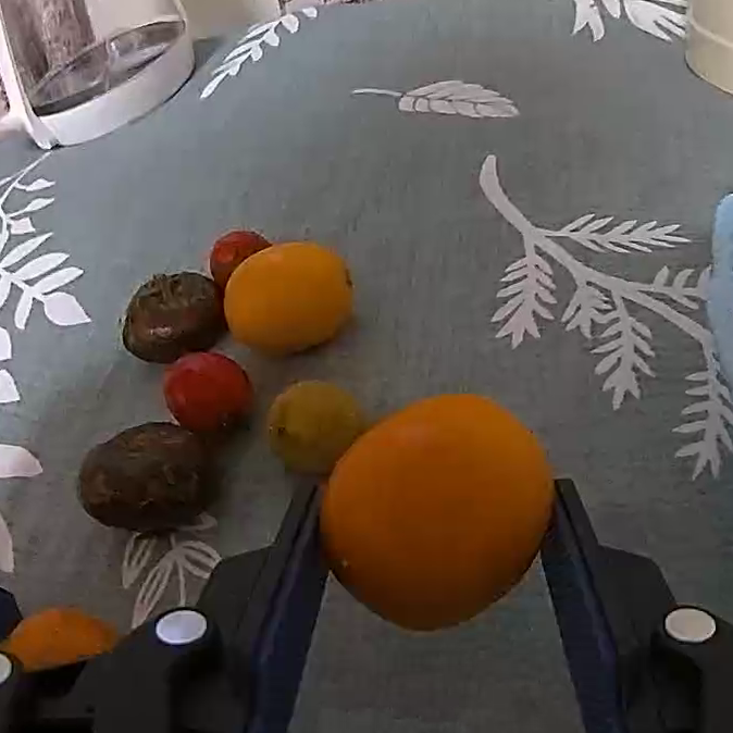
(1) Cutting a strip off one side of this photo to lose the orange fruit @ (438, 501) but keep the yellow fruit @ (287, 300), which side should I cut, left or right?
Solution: Right
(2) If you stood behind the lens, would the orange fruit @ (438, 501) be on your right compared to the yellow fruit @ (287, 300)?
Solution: Yes
